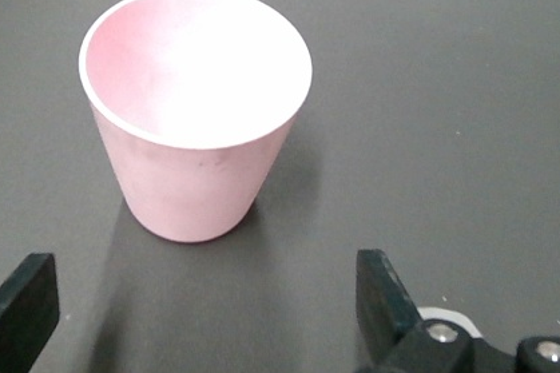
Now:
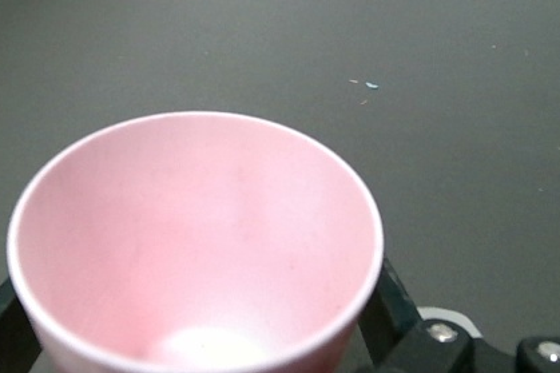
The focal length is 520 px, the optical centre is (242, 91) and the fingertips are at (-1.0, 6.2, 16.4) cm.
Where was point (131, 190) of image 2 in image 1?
[147, 42]
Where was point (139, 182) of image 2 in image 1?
[153, 38]
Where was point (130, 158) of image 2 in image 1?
[147, 20]
